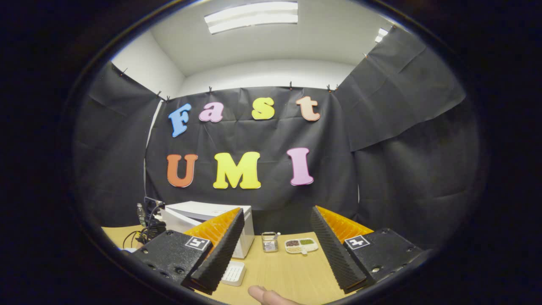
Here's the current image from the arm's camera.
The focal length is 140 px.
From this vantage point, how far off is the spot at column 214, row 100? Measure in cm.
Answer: 111.1 cm
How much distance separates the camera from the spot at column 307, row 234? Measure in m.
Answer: 0.743 m
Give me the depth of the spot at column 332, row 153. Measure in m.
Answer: 0.992 m
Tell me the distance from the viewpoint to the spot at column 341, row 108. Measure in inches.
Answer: 43.2 in
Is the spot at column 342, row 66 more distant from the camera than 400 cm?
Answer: nope
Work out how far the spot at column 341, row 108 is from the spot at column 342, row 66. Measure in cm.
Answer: 170.6 cm
